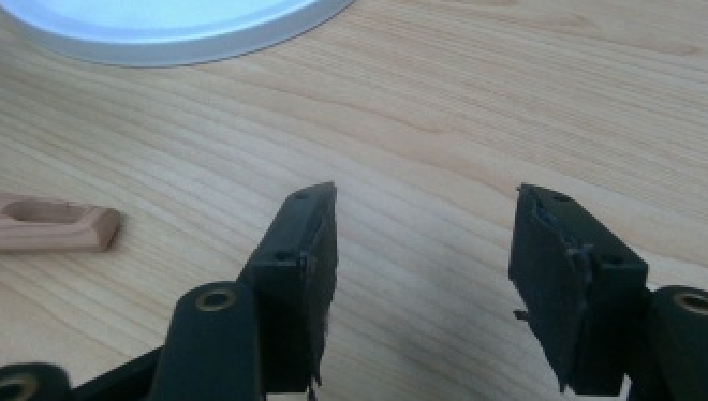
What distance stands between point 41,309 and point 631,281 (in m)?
0.161

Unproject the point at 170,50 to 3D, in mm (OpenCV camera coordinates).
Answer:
(-77, -64, 201)

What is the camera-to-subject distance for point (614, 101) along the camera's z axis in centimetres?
18.5

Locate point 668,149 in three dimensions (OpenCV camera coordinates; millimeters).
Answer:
(120, -20, 171)

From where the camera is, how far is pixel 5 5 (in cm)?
21.7

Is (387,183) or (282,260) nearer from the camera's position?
(282,260)

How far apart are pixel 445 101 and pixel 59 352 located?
0.158 meters

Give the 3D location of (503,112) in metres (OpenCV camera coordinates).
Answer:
(0.060, -0.035, 0.184)

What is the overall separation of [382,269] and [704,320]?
9.7 centimetres

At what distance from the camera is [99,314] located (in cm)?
14.7

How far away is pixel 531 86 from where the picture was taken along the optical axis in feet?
0.629

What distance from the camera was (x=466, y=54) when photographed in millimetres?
203

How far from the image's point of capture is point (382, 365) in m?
0.134

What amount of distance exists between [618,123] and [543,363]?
0.341 ft

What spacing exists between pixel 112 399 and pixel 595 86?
19.8cm

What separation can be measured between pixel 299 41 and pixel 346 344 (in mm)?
138

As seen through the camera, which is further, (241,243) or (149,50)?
(149,50)

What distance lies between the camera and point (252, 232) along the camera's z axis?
0.160 meters

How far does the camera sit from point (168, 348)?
6.1 centimetres

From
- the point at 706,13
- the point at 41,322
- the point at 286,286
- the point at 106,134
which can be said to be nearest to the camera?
the point at 286,286

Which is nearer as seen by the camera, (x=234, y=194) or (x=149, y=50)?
(x=234, y=194)

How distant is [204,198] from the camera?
0.552 ft

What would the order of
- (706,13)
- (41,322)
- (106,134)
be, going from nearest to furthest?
(41,322) → (106,134) → (706,13)
